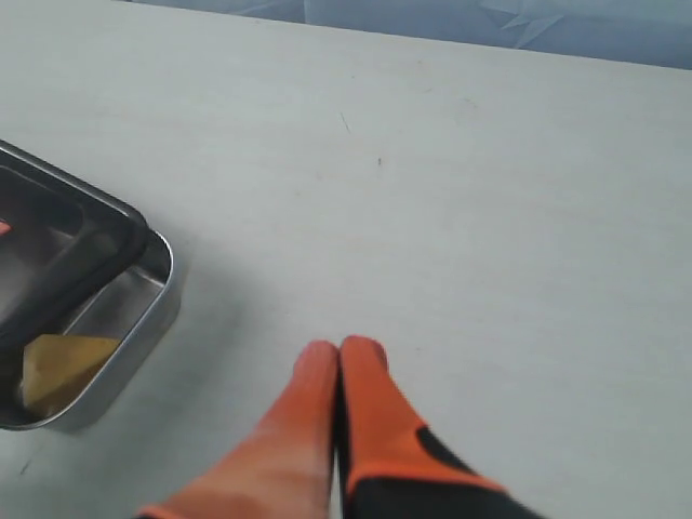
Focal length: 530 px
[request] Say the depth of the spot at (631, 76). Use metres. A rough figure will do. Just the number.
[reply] 0.57
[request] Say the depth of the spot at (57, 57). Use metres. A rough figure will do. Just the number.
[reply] 0.57
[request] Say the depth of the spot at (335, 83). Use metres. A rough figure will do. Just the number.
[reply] 0.56
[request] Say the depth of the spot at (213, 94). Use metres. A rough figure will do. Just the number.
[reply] 0.55
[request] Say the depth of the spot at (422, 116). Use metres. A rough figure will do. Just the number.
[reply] 0.53
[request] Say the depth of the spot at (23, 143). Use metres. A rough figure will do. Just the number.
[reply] 0.51
